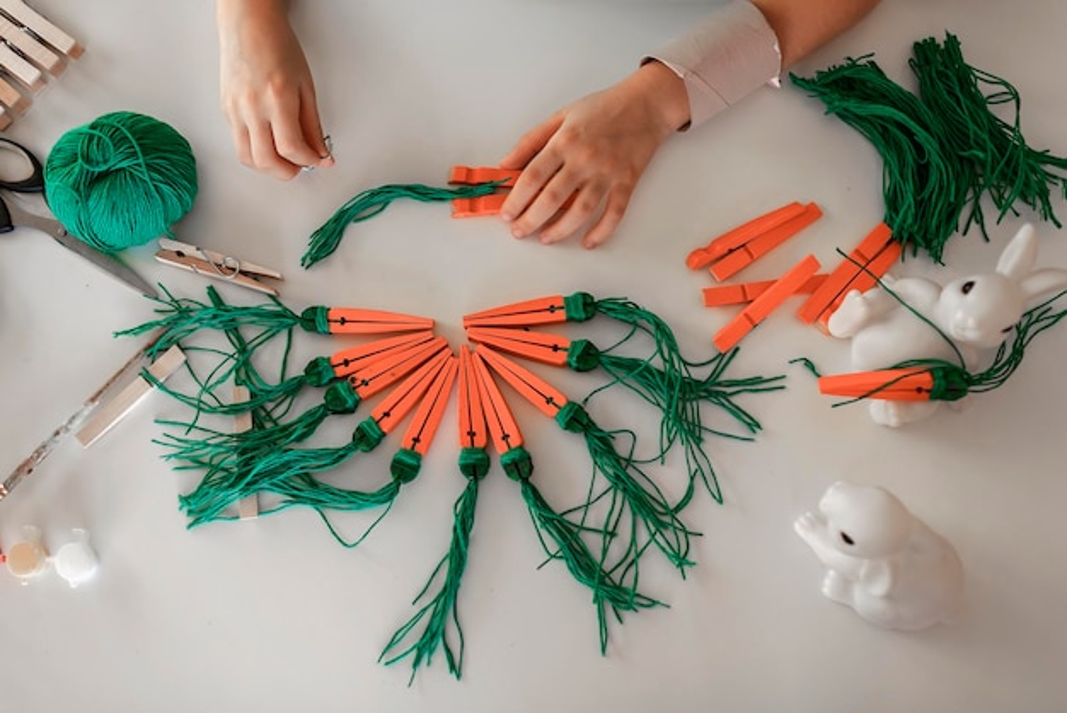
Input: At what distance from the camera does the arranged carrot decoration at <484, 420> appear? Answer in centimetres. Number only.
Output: 67.8
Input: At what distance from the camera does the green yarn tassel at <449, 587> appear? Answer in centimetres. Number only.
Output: 65.3
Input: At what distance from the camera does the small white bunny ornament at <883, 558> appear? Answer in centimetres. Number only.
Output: 61.1
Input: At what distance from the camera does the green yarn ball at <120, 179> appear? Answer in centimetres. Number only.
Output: 66.5
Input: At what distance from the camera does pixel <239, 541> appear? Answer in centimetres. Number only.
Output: 66.6
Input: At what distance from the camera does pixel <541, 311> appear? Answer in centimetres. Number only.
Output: 68.6
